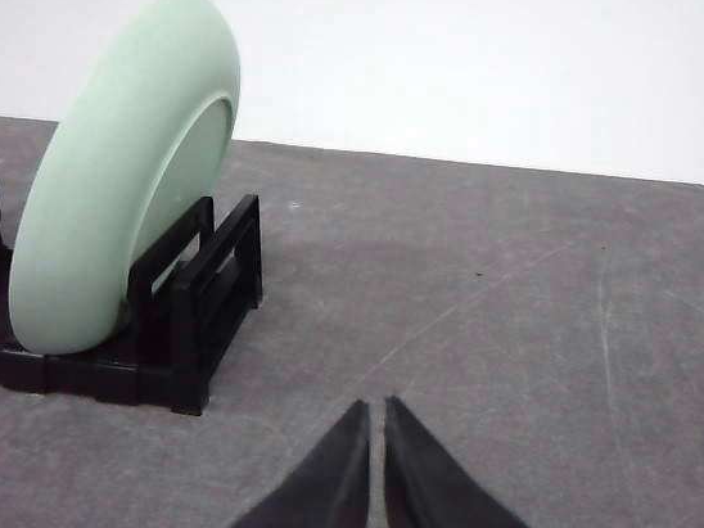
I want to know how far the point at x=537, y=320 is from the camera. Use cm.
40.1 centimetres

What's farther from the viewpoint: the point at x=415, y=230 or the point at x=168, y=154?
the point at x=415, y=230

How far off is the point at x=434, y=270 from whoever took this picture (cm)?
45.9 centimetres

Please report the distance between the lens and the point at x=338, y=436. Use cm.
10.4 centimetres

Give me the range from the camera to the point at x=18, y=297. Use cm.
23.7 centimetres

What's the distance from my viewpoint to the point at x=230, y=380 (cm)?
32.8 centimetres

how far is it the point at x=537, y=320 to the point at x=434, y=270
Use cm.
9.3 centimetres

